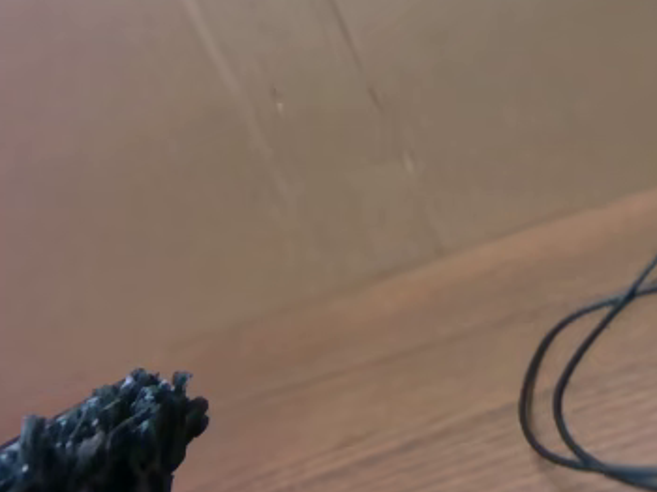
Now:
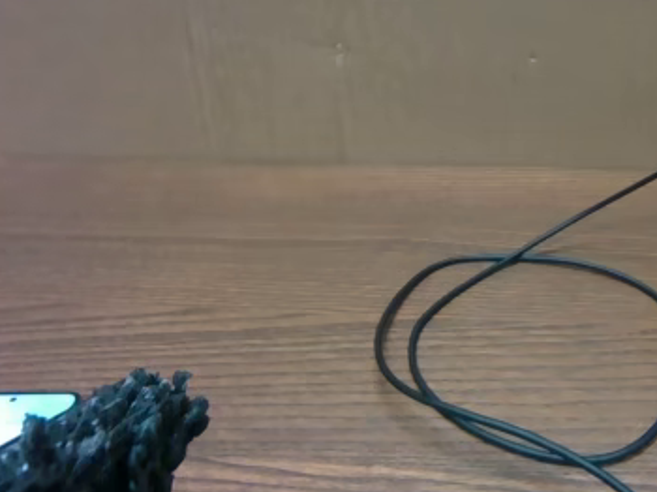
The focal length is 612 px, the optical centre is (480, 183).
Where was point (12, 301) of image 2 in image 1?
[203, 477]
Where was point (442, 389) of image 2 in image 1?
[598, 450]
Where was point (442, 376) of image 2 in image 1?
[594, 437]
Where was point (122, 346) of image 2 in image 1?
out of view
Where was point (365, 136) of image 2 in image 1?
[455, 224]
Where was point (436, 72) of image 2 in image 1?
[497, 144]
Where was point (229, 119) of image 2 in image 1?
[333, 251]
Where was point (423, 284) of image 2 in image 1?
[551, 349]
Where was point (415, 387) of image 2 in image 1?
[572, 456]
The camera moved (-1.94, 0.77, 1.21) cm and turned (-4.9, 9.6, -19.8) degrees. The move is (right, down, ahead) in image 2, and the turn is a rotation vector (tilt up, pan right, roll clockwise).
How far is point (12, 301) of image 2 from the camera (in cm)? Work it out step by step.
Same point in image 1: (203, 477)
Lens distortion: too large to triangulate
Depth by eye: about 42.8 cm
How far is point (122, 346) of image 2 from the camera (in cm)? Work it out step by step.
Same point in image 1: out of view, so can't triangulate
Depth by eye: about 38.4 cm
